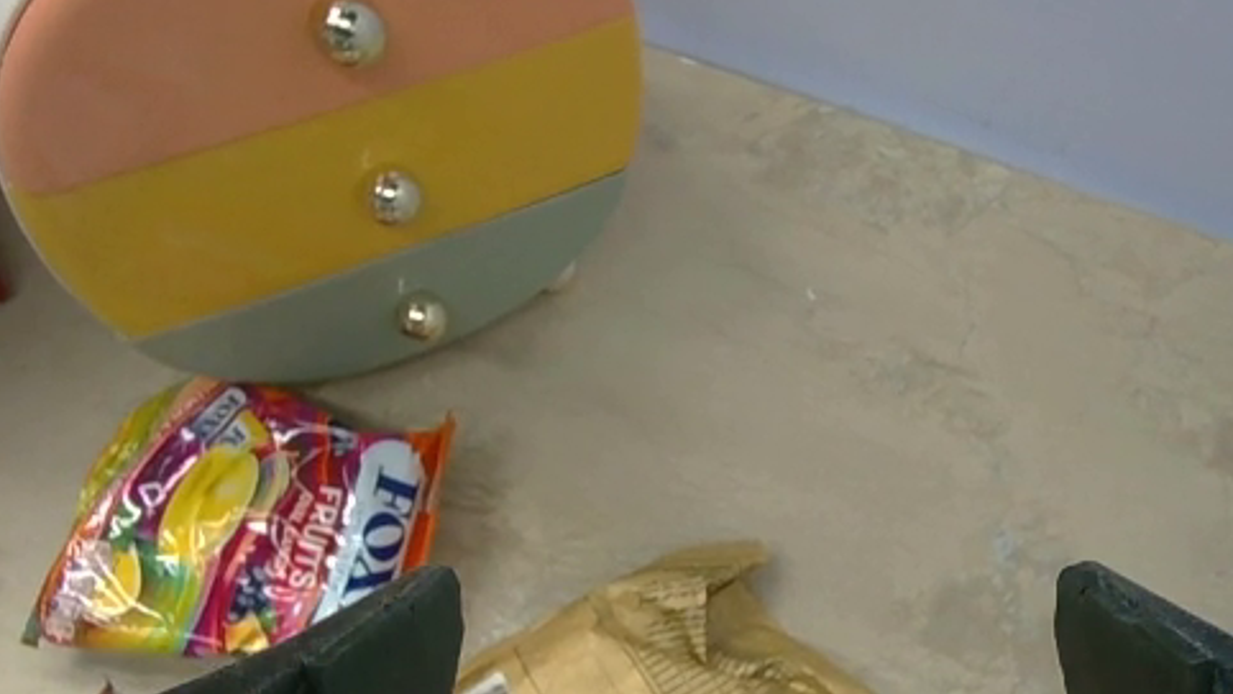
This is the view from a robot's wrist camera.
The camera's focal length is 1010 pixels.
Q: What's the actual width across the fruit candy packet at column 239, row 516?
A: Around 140 millimetres across.
